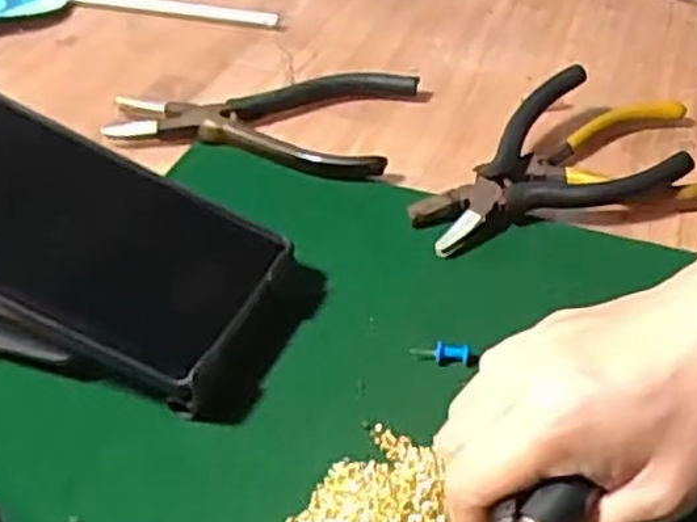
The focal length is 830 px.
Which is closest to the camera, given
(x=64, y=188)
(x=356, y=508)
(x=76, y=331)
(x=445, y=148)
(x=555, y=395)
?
(x=555, y=395)

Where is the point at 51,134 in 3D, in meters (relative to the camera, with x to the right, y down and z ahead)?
(-0.110, -0.052, 0.364)

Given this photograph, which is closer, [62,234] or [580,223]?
[62,234]

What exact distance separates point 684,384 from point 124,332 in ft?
0.635

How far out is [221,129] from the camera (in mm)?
434

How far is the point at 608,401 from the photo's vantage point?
231 mm

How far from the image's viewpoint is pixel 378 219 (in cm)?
39.3

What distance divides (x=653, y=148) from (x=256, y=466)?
0.250m

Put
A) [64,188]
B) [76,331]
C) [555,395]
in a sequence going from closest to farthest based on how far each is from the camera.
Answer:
[555,395] < [76,331] < [64,188]

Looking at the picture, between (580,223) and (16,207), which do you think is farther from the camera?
(580,223)

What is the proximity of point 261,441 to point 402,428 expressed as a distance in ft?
0.157

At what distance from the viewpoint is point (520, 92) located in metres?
0.456

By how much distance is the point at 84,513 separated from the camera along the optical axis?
12.21 inches

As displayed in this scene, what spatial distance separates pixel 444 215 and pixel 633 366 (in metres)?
0.164

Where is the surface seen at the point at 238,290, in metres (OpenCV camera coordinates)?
(-0.037, 0.010, 0.340)

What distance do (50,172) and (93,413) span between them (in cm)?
9.2

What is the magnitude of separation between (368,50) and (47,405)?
0.250 metres

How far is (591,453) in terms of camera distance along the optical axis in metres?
0.234

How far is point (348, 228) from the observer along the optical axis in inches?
15.27

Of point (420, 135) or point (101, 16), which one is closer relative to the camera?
point (420, 135)

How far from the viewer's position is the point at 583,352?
0.246 meters

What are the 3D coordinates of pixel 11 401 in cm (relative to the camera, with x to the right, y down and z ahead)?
(-11.1, 4.7, 34.5)

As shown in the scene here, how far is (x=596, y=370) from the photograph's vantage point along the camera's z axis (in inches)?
9.33
